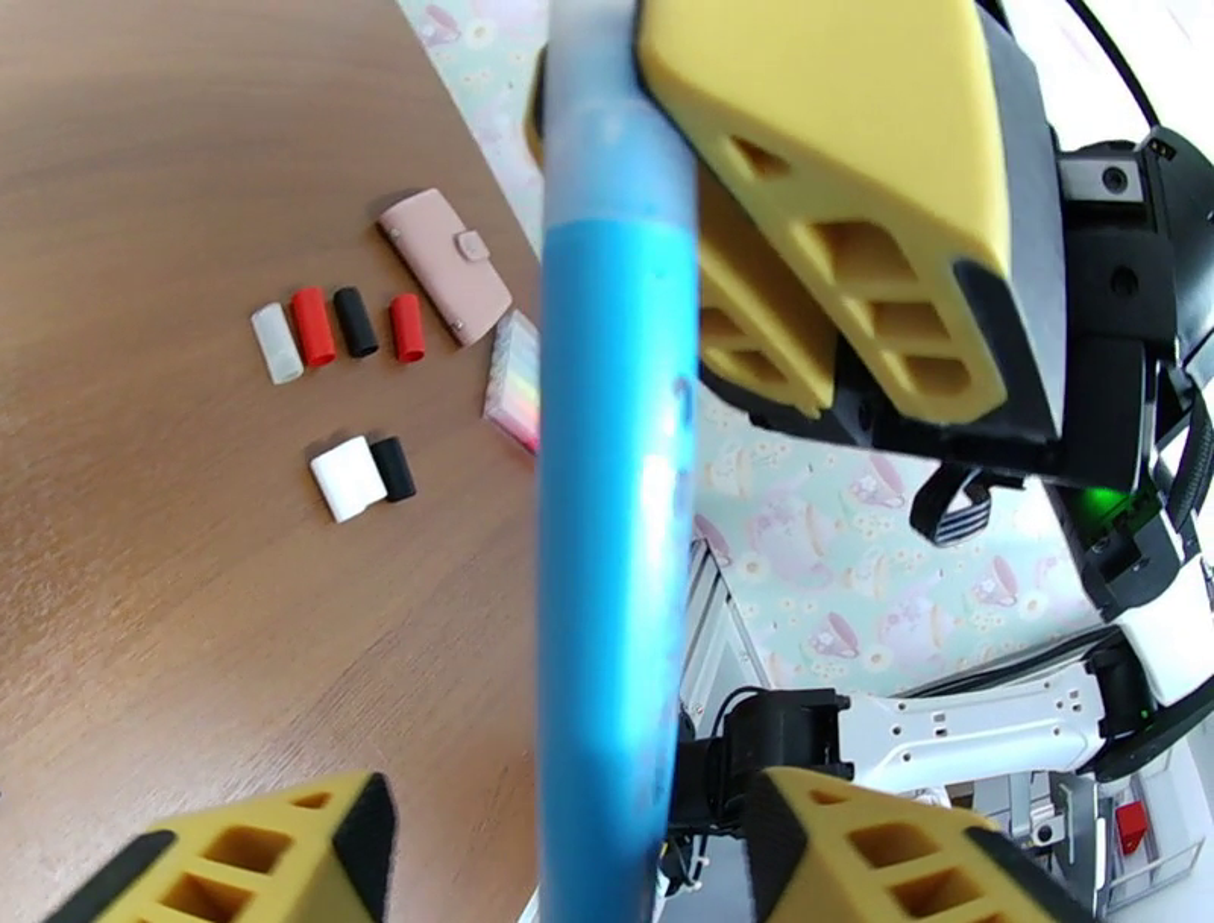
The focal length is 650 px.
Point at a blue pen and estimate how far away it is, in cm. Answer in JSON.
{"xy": [621, 270], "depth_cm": 5.3}
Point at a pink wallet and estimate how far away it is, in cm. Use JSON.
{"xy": [440, 248], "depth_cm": 39.7}
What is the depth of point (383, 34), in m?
0.449
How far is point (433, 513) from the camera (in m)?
0.338
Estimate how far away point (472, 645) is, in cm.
33.1
